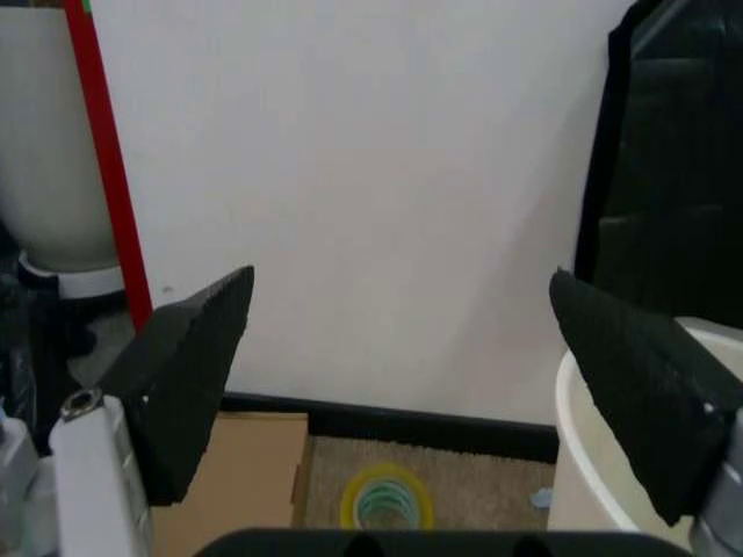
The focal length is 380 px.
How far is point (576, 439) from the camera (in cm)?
26.5
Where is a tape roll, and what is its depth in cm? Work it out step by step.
Position in the image: (388, 486)
Edge pixels: (343, 496), (428, 496)
Apparent size = 428 - 343 = 85 px
True size ≈ 11.7 cm
Depth = focal length × true size / apparent size = 380 × 11.7 / 85 = 52.3 cm
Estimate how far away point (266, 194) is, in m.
0.50
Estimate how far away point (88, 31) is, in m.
0.47
